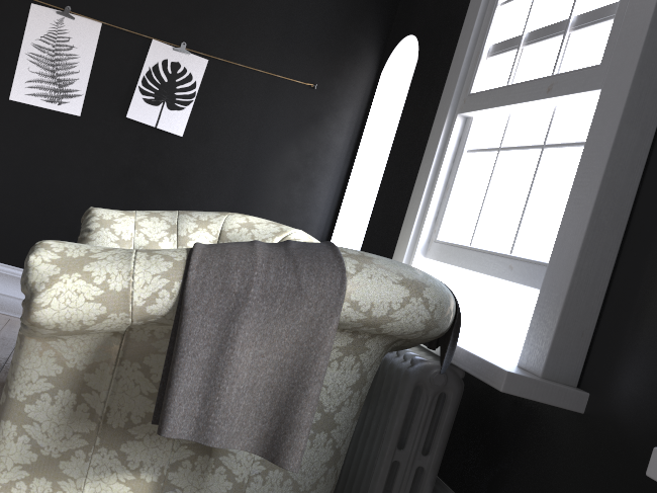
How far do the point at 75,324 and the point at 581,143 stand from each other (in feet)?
6.44

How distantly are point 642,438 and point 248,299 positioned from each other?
1.19 metres

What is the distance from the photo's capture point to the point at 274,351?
2.21m

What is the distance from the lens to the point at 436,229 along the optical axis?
4.37 m

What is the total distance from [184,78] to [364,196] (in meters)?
1.53

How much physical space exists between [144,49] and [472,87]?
2.82 meters

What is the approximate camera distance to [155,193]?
6.34 m

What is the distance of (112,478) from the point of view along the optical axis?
7.69 feet

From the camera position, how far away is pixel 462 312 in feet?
15.1

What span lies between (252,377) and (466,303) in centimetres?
258

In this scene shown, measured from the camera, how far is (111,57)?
6207 millimetres

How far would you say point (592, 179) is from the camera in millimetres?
2876

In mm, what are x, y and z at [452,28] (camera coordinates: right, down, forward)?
(722, -1266, 5227)

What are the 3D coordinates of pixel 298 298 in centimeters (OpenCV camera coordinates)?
(-7, 13, 220)

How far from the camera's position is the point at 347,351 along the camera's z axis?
8.22ft

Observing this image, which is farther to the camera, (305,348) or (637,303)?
(637,303)

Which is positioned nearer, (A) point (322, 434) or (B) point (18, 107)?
(A) point (322, 434)

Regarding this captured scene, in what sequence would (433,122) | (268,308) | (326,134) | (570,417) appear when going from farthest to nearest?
(326,134), (433,122), (570,417), (268,308)

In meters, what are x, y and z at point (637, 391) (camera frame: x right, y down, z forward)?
(0.89, 0.42, 2.56)

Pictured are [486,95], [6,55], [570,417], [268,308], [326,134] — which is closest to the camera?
[268,308]

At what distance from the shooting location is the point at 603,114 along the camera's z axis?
9.61 ft

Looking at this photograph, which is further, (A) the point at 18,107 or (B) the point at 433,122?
(A) the point at 18,107

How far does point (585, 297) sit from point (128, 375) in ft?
4.75
